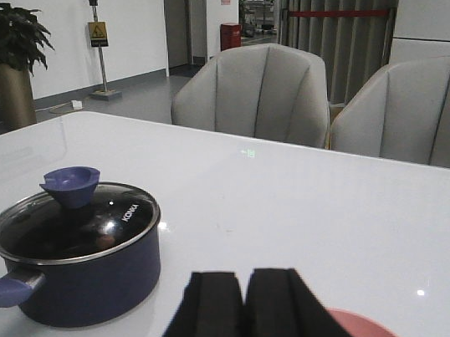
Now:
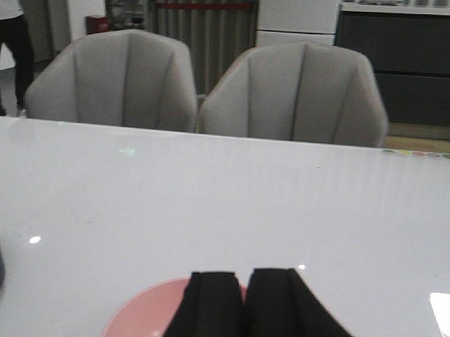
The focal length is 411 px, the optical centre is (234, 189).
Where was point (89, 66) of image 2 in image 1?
[229, 78]
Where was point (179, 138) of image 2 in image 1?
[310, 153]
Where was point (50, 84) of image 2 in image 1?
[194, 93]
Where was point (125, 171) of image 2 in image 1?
[258, 183]
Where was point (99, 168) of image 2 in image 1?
[235, 178]
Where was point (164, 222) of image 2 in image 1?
[296, 239]
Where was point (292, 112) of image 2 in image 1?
[431, 131]
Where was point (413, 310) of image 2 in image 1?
out of view
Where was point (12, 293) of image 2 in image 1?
[166, 288]
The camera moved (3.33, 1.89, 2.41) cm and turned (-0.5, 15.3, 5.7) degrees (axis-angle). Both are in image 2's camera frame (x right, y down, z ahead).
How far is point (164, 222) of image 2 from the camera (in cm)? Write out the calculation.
Match in image 1: (296, 239)
Lens distortion: small
Without the rotation = (296, 239) rotated by (0.5, -15.3, -5.7) degrees = (190, 234)
Parallax in x = 190 − 164 = 26 px
Pixels from centre = 190 − 234 = -44 px
Depth = (focal length × move right − pixels from centre × move ahead) ÷ parallax = (411 × 3.33 − (-44) × 2.41) ÷ 26 = (1368.63 − (-106.04)) ÷ 26 = 1474.67 ÷ 26 = 56.7 cm
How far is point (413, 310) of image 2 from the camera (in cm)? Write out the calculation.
Match in image 1: out of view, so can't triangulate
Depth by eye ≈ 42.4 cm
